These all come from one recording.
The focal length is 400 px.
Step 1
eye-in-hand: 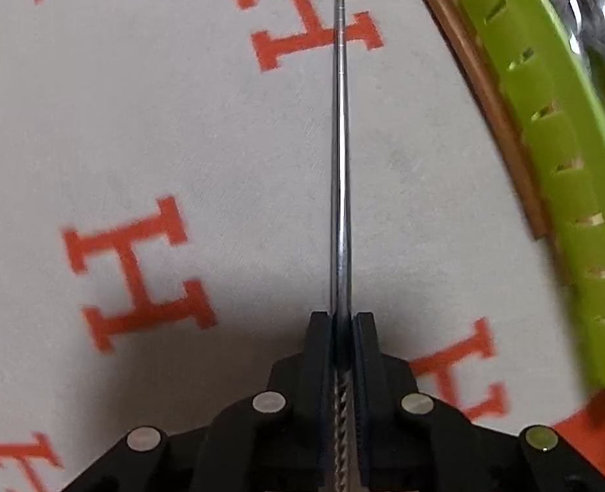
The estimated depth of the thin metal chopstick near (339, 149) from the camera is 13.2 centimetres.
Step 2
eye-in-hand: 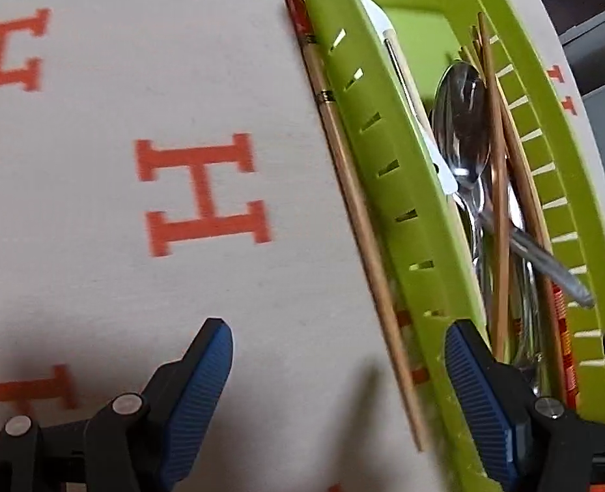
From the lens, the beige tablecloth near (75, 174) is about 13.1 centimetres away.
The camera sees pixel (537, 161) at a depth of 18.8 centimetres.
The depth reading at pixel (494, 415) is 7.5 centimetres.
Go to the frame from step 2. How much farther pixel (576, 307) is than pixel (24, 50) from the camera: 5.7 centimetres.
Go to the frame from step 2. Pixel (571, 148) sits 16.9 centimetres from the camera.
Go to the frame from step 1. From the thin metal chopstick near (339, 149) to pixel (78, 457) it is 15.7 centimetres.
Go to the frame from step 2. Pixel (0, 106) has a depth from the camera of 12.1 centimetres.
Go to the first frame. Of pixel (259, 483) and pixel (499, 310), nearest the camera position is pixel (259, 483).
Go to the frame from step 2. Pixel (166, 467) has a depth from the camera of 6.8 centimetres.
